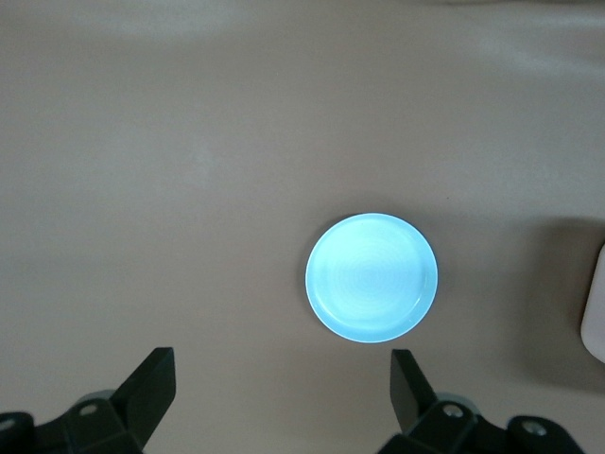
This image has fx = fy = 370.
Operator: Looking at this photo, what's the depth of the blue plate @ (372, 277) in millimetres? Leave out the unit.
Robot: 527
Operator: From this vantage point, how far off is point (578, 141) in millimetres? Leave out the unit.
Robot: 510
Operator: How far does the camera sit from point (515, 348) in millimetres? Leave out the unit.
Robot: 544
Operator: From this vantage point, how far off is point (386, 165) in millimetres? Leave out the unit.
Robot: 515
Operator: What's the depth to point (462, 384) in millimetres? Leave out the unit.
Robot: 551
Operator: Along the viewing direction, how far away is point (433, 281) in millimetres? Leave out the unit.
Robot: 515
